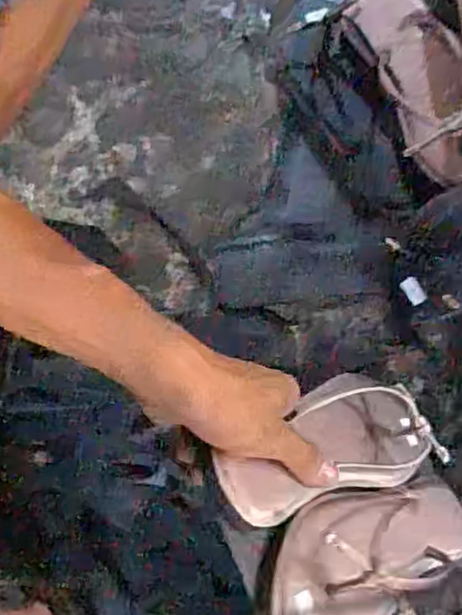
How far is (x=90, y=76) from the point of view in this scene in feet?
2.24

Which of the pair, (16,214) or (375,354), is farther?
(375,354)

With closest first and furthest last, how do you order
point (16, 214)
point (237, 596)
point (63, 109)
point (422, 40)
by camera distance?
point (16, 214) < point (237, 596) < point (422, 40) < point (63, 109)

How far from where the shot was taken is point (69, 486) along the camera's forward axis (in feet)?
1.85

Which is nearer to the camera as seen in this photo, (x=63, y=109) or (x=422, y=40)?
(x=422, y=40)

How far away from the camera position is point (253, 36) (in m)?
0.68

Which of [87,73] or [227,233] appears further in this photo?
[87,73]

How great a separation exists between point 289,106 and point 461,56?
0.16 m

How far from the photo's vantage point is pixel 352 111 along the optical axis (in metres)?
0.61

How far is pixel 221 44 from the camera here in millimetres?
681

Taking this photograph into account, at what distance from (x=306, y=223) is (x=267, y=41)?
196mm

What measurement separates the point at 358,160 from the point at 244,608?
41.3 centimetres

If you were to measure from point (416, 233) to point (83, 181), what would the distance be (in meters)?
0.32

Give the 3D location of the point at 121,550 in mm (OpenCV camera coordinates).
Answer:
(-97, 216, 548)

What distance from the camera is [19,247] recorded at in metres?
0.33

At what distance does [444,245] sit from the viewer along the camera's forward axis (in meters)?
0.56

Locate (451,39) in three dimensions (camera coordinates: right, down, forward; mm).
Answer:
(190, -228, 571)

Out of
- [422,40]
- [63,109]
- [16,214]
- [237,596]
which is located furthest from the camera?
[63,109]

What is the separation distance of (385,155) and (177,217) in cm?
20.0

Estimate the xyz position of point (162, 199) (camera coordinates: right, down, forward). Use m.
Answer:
(-0.066, -0.101, 0.632)

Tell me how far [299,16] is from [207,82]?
10.9 centimetres

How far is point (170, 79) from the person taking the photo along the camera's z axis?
0.68 meters

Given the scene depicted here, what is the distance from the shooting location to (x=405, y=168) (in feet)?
1.90
